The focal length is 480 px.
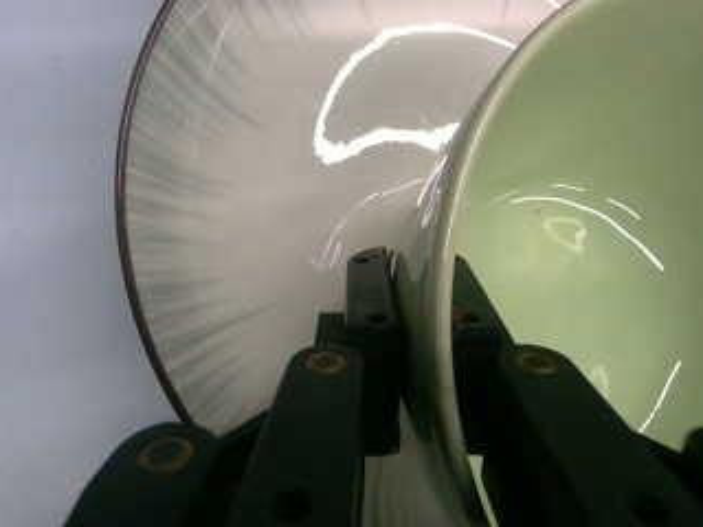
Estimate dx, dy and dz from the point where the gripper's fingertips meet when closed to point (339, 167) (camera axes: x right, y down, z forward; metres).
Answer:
(-0.014, -0.034, 0.017)

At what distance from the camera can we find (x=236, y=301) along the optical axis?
11.8 cm

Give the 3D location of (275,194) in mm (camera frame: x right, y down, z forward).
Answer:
(-20, -18, 124)

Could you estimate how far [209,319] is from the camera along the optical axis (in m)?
0.115

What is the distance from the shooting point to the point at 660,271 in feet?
0.413

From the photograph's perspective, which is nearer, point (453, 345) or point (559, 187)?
point (453, 345)

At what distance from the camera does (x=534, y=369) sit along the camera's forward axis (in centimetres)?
6.7

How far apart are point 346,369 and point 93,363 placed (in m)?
0.074

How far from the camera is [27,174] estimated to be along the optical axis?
110 millimetres

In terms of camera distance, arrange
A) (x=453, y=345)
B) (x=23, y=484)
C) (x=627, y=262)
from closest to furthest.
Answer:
(x=453, y=345)
(x=23, y=484)
(x=627, y=262)

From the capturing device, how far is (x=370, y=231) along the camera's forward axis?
0.131m

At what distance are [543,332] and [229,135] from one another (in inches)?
3.71

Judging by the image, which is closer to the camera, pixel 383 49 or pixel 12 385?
pixel 12 385

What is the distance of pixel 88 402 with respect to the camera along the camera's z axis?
0.110 m

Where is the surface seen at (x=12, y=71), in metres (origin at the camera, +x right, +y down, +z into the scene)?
(-0.078, -0.044, 0.110)

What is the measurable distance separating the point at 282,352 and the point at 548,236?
75 mm

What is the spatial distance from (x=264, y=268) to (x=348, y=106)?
5.1cm

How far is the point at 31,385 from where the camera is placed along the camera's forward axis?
10.6cm

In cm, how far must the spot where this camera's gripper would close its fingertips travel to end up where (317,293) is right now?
2.3

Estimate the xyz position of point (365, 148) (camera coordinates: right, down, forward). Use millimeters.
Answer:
(4, -32, 133)

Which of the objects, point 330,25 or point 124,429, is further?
point 330,25

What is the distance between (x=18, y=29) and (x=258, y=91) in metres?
0.056

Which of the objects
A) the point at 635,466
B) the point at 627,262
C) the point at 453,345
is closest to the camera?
the point at 635,466

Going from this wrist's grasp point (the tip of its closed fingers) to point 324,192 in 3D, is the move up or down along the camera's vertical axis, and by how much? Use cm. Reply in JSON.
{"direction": "up", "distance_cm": 2.7}

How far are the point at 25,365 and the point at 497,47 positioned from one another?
15.4cm

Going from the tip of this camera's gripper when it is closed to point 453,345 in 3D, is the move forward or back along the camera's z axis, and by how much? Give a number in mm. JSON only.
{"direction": "back", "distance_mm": 42}

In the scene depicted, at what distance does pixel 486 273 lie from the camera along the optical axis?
118 mm
